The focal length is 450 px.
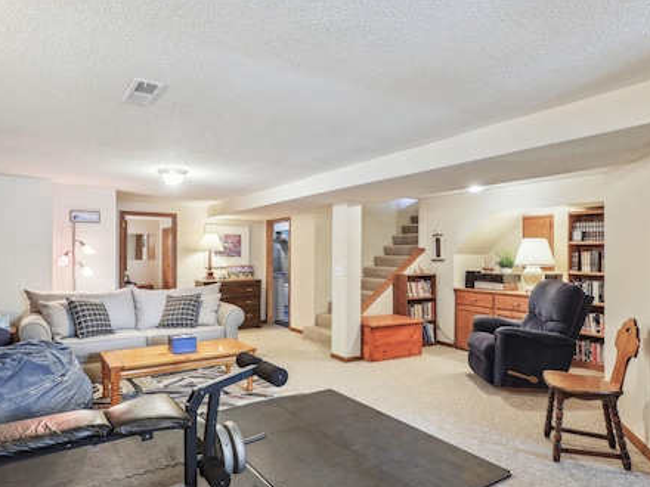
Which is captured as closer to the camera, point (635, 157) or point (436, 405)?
point (635, 157)

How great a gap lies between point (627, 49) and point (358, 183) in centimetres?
257

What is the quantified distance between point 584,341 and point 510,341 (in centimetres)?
179

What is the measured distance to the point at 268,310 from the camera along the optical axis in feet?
26.8

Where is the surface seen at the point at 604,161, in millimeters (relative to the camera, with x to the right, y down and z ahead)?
(1920, -561, 3170)

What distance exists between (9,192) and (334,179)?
3730 mm

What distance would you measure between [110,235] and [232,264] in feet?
8.97

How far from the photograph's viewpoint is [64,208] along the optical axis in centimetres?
565

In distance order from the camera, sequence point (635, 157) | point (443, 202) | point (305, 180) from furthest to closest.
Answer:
point (443, 202)
point (305, 180)
point (635, 157)

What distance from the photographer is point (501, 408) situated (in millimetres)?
3811

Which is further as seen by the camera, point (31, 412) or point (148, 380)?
point (148, 380)

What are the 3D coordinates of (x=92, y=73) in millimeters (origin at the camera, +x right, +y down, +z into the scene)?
(-1117, -817, 2145)

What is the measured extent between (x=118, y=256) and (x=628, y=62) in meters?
6.53

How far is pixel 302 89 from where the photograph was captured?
2382mm

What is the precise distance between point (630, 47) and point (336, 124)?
1610 mm

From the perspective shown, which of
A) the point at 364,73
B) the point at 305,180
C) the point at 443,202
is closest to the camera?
the point at 364,73

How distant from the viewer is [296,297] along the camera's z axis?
293 inches

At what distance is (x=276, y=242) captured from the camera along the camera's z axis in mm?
8704

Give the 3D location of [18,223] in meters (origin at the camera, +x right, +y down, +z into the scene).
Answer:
(-3.55, -0.23, 5.12)

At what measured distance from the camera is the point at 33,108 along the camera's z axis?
266 centimetres

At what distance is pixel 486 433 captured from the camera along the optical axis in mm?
3260

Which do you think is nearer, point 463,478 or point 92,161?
point 463,478

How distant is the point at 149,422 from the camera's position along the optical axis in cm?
200
